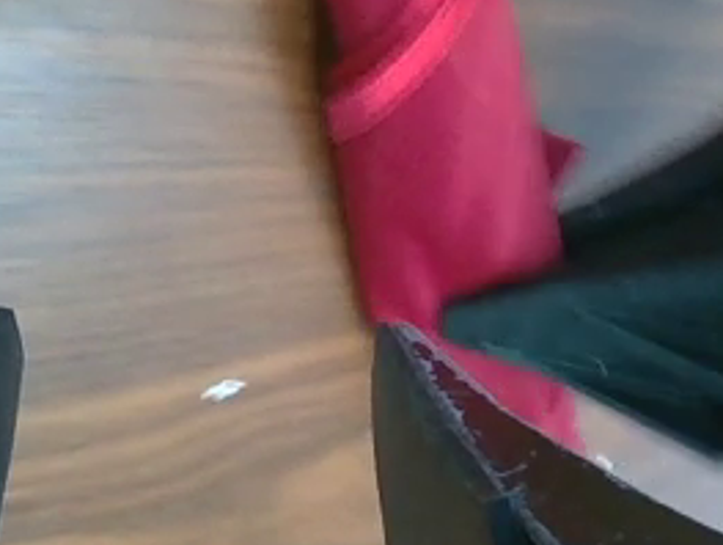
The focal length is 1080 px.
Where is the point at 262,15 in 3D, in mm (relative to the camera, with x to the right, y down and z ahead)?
(-21, -54, 221)

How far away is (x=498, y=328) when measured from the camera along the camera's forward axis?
274 millimetres

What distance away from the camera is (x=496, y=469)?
3.74 inches

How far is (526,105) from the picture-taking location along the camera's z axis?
24.5cm

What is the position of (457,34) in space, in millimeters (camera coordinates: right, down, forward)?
(19, -49, 219)

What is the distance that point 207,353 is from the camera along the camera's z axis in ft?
0.848

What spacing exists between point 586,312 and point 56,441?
0.415ft

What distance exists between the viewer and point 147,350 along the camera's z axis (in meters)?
0.245

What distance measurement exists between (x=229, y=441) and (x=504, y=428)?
0.182 metres

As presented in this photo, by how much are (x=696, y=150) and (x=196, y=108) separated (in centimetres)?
12.1

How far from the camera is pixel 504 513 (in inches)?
3.35

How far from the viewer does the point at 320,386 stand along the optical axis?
0.965 feet

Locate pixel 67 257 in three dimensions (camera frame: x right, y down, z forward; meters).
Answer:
(-0.061, -0.003, 0.217)

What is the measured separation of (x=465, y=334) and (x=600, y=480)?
0.184 meters

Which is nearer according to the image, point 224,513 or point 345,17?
point 345,17

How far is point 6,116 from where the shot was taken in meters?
0.192

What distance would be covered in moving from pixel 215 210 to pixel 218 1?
4.9 cm

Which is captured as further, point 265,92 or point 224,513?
point 224,513

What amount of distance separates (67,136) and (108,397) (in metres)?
0.068

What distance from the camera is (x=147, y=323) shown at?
0.241 meters
